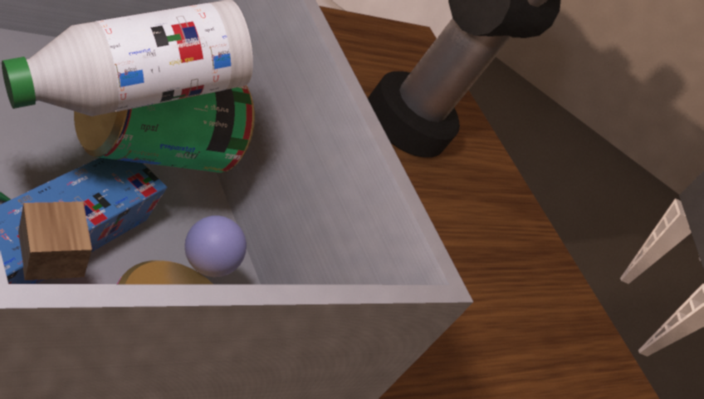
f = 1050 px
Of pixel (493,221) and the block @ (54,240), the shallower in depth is the block @ (54,240).
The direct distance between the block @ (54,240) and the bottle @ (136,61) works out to 12.0 centimetres.
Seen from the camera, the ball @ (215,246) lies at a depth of 70.9 centimetres.
